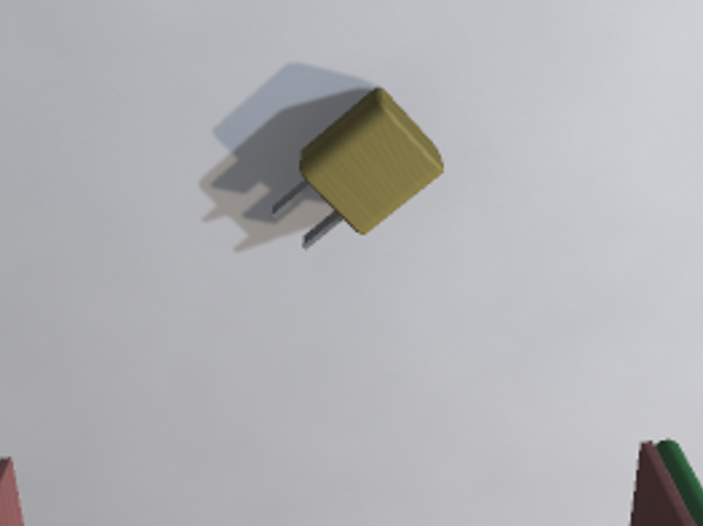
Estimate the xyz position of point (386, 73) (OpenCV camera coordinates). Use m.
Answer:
(0.010, -0.052, 0.259)

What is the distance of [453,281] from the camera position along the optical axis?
290 mm

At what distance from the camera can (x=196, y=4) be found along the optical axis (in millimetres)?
248

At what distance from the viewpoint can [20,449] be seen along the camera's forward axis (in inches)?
12.37

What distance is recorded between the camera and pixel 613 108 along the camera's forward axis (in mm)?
266

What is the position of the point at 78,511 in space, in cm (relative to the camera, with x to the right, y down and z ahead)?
(-9.1, 8.2, 32.7)

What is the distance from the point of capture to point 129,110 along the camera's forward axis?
262 millimetres

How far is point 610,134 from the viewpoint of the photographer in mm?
270

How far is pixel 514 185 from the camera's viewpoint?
0.276 m

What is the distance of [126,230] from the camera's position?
0.915 ft
